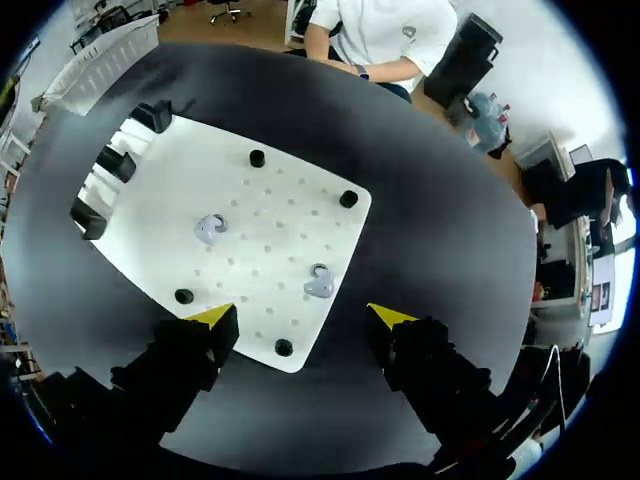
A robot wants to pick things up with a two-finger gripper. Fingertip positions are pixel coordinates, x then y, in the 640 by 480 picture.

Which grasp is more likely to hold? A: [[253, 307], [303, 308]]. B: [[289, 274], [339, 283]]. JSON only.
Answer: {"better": "B", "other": "finger_hits_object"}

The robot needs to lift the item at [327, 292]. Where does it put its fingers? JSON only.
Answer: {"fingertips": [[287, 274], [340, 282]]}

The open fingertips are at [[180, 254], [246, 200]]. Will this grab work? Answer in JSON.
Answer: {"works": true}

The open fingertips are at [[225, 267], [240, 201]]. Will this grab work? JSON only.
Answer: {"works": false, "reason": "slips"}

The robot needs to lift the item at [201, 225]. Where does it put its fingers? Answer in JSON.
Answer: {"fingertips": [[193, 229], [238, 232]]}

